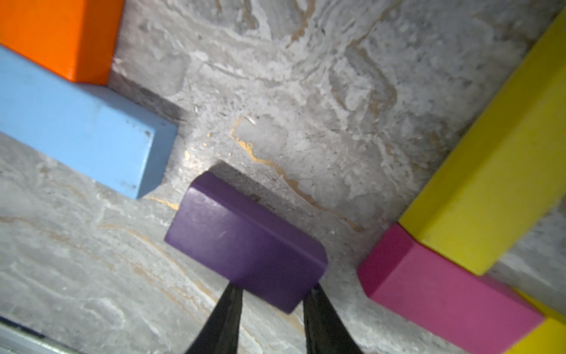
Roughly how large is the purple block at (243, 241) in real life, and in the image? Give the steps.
True size ≈ 6.0 cm
Opposite edges: (181, 202), (313, 285)
Apparent size = √((313 - 181)² + (285 - 202)²) = 156 px
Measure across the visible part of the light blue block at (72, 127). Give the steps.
True size ≈ 3.0 cm
Opposite edges: (56, 159), (95, 84)
Apparent size = √((95 - 56)² + (159 - 84)²) = 85 px
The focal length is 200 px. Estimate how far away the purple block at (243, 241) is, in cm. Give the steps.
Depth = focal length · true size / apparent size = 200 · 6.0 / 156 = 7.7 cm
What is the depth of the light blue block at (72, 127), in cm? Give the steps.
Depth = focal length · true size / apparent size = 200 · 3.0 / 85 = 7.1 cm
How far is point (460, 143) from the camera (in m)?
0.07
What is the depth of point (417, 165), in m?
0.08
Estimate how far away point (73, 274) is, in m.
0.11
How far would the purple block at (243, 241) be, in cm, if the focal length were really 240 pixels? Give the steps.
Depth = focal length · true size / apparent size = 240 · 6.0 / 156 = 9.2 cm
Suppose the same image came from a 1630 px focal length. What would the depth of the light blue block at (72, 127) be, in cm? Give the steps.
Depth = focal length · true size / apparent size = 1630 · 3.0 / 85 = 57.5 cm
